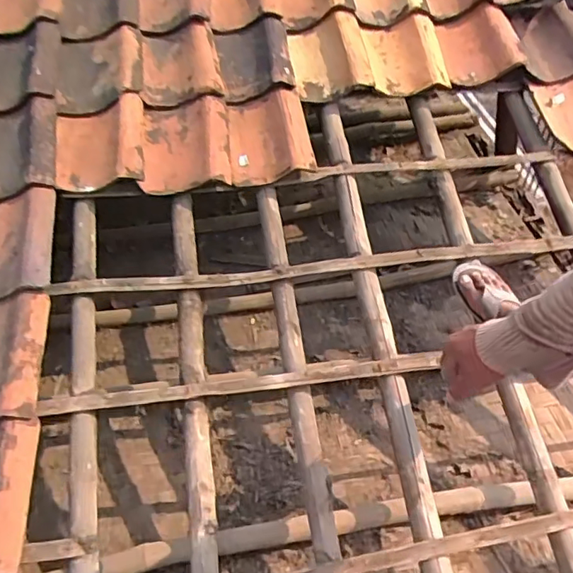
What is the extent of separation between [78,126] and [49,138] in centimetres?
7.2

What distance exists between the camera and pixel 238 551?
1.227m

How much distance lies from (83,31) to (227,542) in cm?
125.3

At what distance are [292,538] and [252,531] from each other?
9.2 cm

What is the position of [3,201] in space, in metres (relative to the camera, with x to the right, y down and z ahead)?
(-0.618, -0.184, 1.192)

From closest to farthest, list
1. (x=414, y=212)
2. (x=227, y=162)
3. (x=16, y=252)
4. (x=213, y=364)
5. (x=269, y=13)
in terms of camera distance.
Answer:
1. (x=16, y=252)
2. (x=227, y=162)
3. (x=269, y=13)
4. (x=213, y=364)
5. (x=414, y=212)

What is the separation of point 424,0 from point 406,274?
79.8cm

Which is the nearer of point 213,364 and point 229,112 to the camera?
point 229,112

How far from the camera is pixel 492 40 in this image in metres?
1.440

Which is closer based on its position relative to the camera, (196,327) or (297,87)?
(196,327)

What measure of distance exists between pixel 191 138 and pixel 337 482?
0.916 metres

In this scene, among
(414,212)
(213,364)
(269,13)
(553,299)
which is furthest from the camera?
(414,212)

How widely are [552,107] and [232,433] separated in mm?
1205

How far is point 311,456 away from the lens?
104.5cm

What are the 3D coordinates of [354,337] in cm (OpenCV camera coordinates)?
(21.7, 16.1, 173.8)

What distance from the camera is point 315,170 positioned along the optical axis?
1.309 metres

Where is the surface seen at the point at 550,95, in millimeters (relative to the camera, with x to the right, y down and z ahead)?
(679, -493, 1408)

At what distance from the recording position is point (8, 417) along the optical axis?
982 millimetres

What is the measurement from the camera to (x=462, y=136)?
2.279m

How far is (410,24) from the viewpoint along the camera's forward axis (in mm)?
1468

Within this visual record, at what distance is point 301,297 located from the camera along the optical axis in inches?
70.29

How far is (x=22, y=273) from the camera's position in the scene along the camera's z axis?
3.675 ft

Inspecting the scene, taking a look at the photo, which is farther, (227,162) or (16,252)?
(227,162)
